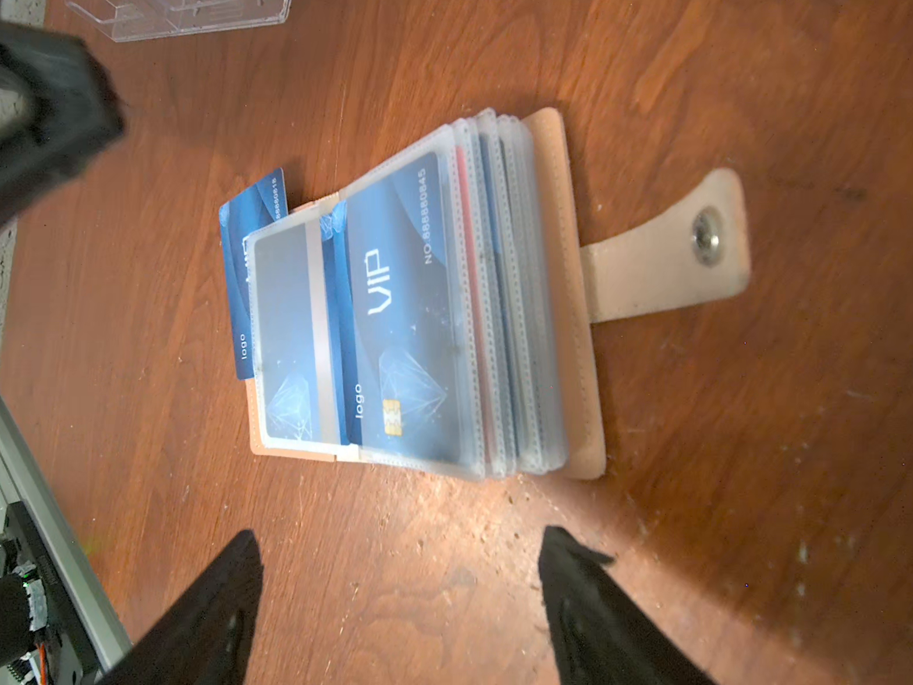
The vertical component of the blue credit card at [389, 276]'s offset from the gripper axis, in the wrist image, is 4.7 cm up.
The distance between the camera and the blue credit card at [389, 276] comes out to 12.4 cm.
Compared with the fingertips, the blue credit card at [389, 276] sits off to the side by 0.5 cm to the left.
